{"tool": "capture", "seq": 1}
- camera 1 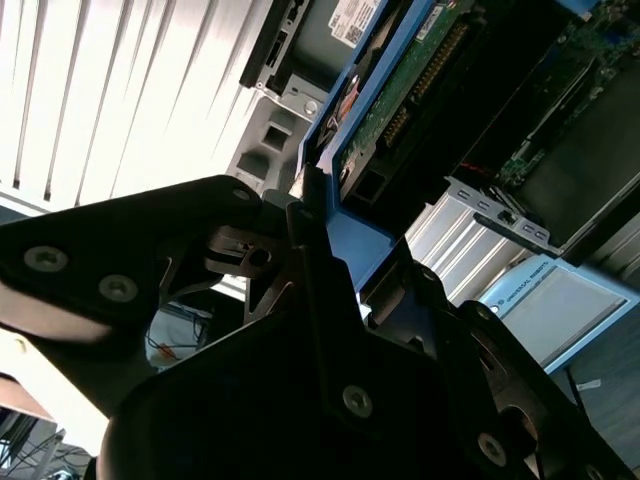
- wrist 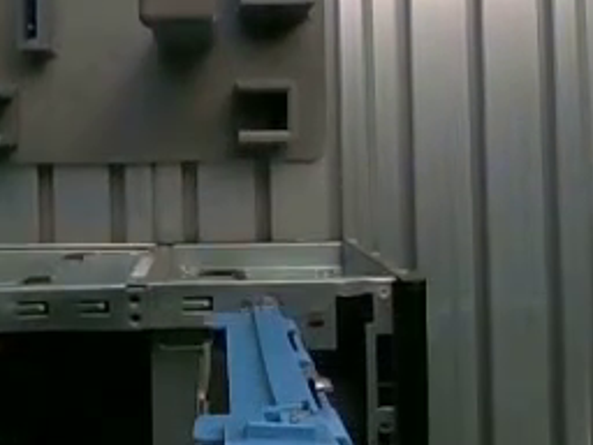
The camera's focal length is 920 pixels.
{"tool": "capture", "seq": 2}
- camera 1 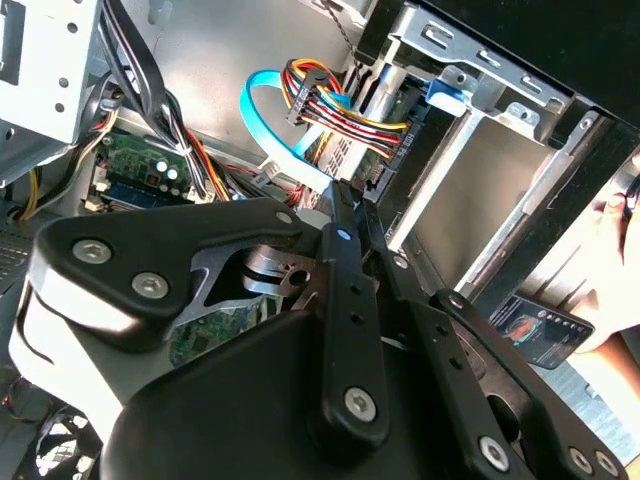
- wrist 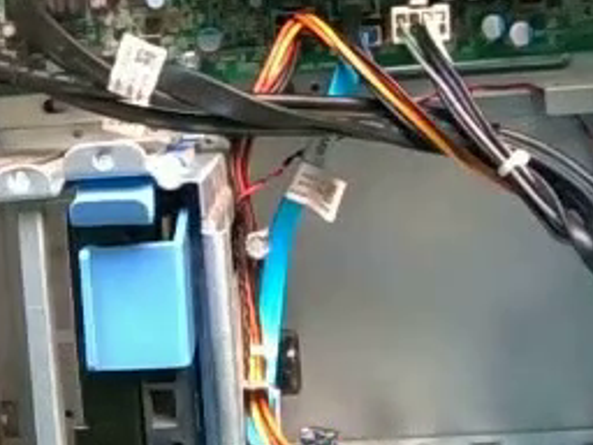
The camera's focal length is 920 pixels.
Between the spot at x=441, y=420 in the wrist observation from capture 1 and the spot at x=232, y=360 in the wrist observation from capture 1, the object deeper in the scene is the spot at x=441, y=420 in the wrist observation from capture 1.
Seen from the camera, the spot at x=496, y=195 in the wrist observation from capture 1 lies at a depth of 0.514 m.
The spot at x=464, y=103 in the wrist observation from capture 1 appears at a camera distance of 0.509 m.
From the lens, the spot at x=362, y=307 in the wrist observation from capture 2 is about 0.358 m away.
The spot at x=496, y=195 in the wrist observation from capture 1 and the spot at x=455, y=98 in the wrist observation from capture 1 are 0.058 m apart.
